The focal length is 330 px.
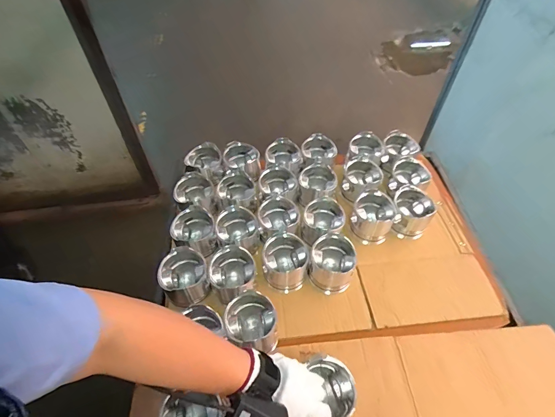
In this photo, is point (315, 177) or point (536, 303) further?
point (536, 303)

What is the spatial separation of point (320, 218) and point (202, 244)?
0.862 feet

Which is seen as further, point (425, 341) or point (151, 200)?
point (151, 200)

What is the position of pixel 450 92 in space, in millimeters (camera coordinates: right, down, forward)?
(834, -556, 1570)

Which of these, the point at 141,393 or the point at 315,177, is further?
the point at 315,177

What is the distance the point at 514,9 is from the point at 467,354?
1.28m

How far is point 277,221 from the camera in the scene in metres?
0.74

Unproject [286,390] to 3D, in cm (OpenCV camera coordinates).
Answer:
(1.1, 22.9, 41.6)

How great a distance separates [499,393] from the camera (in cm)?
53.6

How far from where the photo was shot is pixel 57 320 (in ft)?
0.85

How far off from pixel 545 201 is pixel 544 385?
92.2cm

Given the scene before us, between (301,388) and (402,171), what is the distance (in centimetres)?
57.2

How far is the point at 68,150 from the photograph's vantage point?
1441 millimetres

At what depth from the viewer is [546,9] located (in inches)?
42.96

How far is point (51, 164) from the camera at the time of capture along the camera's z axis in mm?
1471

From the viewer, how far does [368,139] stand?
2.748ft

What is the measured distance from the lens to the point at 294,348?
0.59 metres

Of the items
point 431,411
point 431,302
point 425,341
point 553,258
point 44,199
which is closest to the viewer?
point 431,411

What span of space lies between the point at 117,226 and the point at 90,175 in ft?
1.27

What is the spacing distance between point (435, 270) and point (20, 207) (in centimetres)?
179.9

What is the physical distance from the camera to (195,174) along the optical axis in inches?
30.29

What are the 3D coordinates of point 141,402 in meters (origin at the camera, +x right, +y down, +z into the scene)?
(-0.219, 0.313, 0.534)

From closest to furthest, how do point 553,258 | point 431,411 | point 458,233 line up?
point 431,411 → point 458,233 → point 553,258
